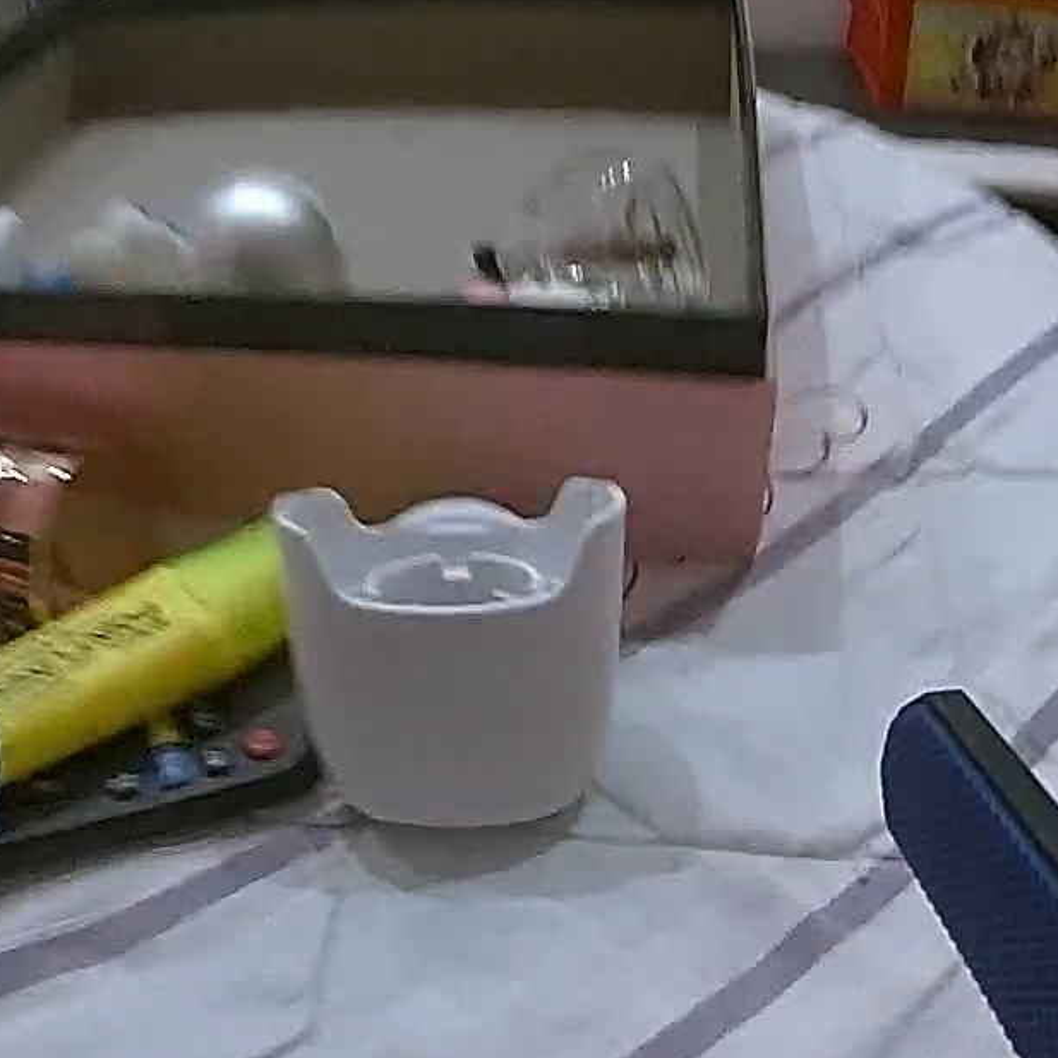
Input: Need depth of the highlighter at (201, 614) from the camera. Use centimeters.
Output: Around 18.4 centimeters
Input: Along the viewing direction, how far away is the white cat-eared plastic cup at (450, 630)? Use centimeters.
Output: Around 14.9 centimeters
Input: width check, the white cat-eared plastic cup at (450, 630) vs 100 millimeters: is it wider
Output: No
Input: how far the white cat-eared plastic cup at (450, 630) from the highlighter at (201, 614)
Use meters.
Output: Around 0.056 meters
